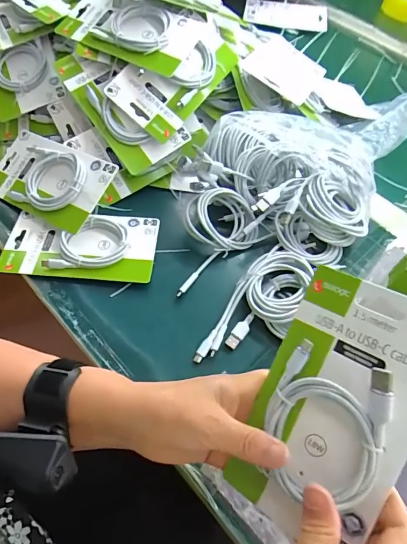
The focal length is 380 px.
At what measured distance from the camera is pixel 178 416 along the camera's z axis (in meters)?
0.259

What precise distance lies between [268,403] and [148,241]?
0.264 metres

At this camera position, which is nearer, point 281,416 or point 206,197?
point 281,416

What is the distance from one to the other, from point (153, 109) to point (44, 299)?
0.276 meters

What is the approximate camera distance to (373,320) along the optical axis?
25.7 centimetres

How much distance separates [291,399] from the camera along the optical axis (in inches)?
10.48

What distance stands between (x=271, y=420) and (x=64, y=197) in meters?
0.348

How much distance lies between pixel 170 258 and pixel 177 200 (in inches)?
4.09

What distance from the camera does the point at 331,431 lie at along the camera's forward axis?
259 mm

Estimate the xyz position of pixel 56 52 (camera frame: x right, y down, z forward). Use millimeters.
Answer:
(-219, -326, 558)

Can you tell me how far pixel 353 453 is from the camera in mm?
251

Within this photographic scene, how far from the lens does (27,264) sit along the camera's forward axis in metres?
0.437

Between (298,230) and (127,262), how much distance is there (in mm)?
218

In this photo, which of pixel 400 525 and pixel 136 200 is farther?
pixel 136 200

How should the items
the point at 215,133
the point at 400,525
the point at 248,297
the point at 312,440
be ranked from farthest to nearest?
the point at 215,133, the point at 248,297, the point at 312,440, the point at 400,525

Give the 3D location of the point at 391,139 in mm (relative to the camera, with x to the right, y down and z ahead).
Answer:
(270, -189, 547)

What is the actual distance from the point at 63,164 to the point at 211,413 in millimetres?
372

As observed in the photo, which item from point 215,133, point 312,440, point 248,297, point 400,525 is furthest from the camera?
point 215,133

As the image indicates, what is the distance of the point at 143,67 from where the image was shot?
0.472 metres

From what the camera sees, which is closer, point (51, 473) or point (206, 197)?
point (51, 473)

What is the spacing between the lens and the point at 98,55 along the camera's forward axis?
0.486m

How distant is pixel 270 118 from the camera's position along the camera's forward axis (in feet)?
1.610

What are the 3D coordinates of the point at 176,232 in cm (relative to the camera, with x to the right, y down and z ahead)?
(-3.5, -5.0, 48.2)
